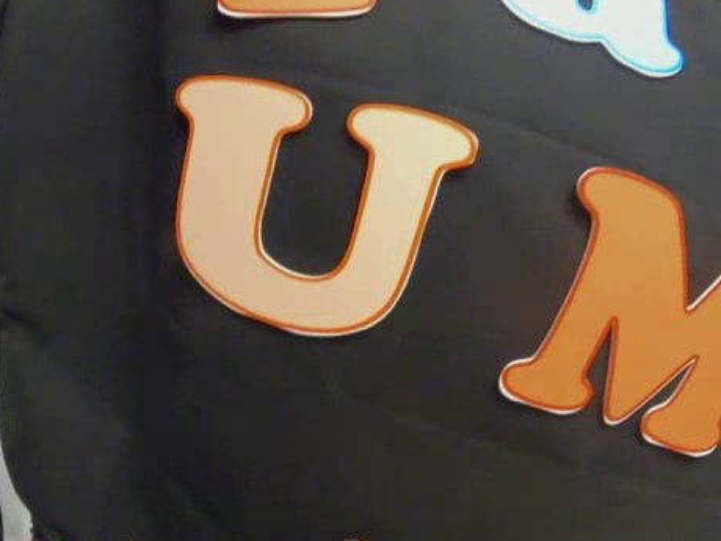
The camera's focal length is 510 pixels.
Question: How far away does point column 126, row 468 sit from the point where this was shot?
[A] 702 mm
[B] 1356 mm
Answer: A

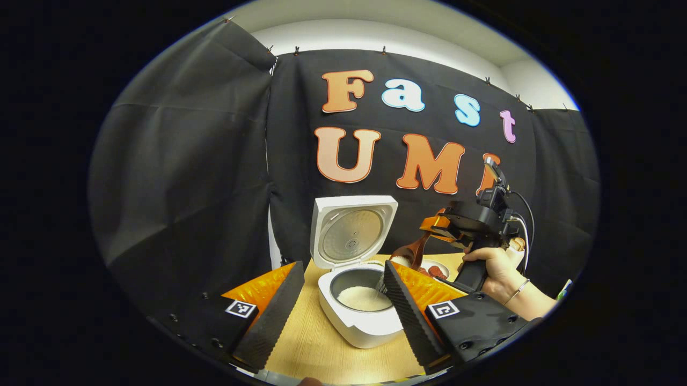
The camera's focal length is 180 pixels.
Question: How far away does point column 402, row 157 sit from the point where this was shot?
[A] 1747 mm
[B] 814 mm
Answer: B

